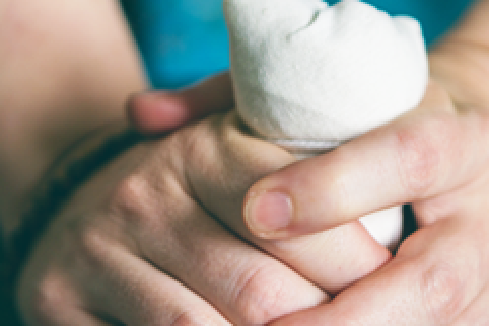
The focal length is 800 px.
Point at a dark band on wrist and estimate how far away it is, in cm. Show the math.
Location: (59, 195)
Opposite edges: (3, 276), (128, 128)
Size in the image = sqrt((128 - 3)^2 + (276 - 128)^2) = 194 px
Actual size: about 6.1 cm
Distance from the camera = focal length * actual size / size in the image = 800 * 6.1 / 194 = 25.2 cm
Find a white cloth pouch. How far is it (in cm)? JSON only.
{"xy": [309, 116], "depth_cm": 19.6}
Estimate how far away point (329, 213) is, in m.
0.186
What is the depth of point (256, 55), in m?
0.194
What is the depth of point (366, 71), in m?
0.191
